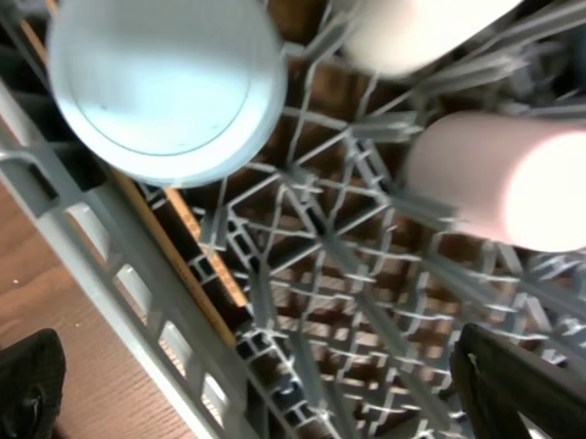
1. Find how much deeper the spot at pixel x=560, y=239 is than the spot at pixel x=260, y=26 in this image. Answer in centimeters.
2.7 centimetres.
2. Which of these two is further from the camera: the spot at pixel x=407, y=367, the spot at pixel x=509, y=337?
The spot at pixel x=509, y=337.
3. From this vantage point, how far off is the spot at pixel x=45, y=254? Answer in centimeters.
26.1 centimetres.
4. Looking at this photo, would you say the spot at pixel x=436, y=112 is nearer to the camera than the spot at pixel x=16, y=62? Yes or no?
No.
